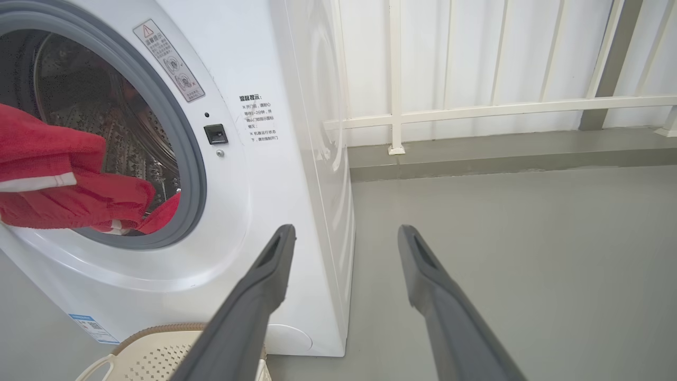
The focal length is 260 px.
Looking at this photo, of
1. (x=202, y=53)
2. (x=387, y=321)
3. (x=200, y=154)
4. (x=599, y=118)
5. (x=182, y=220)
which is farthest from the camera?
(x=599, y=118)

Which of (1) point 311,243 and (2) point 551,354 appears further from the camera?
(2) point 551,354

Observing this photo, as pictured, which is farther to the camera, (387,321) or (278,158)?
(387,321)

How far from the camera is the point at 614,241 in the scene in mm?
691

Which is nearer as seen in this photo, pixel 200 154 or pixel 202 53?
pixel 202 53

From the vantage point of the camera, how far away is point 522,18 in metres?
0.974

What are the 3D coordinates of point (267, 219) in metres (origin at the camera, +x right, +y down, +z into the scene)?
(-0.091, 0.011, 0.336)

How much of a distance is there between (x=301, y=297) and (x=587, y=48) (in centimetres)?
151.4

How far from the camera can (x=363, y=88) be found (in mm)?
1189

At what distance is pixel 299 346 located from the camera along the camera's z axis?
50.5cm

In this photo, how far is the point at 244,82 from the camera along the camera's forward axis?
9.76 inches

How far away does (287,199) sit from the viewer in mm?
316

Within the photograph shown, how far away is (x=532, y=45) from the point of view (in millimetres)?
1011

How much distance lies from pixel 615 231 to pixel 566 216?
0.413 ft

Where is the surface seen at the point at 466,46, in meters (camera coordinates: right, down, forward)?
(0.536, -0.685, 1.057)

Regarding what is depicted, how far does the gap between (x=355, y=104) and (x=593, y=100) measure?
101.7 cm

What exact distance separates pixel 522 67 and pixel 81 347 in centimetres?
177.8

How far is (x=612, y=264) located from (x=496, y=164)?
1.835ft

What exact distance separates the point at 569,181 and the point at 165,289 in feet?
4.349

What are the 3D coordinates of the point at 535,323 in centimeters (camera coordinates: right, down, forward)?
(42.6, 24.0, 54.3)

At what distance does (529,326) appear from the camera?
0.540 metres

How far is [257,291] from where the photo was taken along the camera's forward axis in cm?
7.5

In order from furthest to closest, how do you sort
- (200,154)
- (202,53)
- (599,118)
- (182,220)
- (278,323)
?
1. (599,118)
2. (278,323)
3. (182,220)
4. (200,154)
5. (202,53)
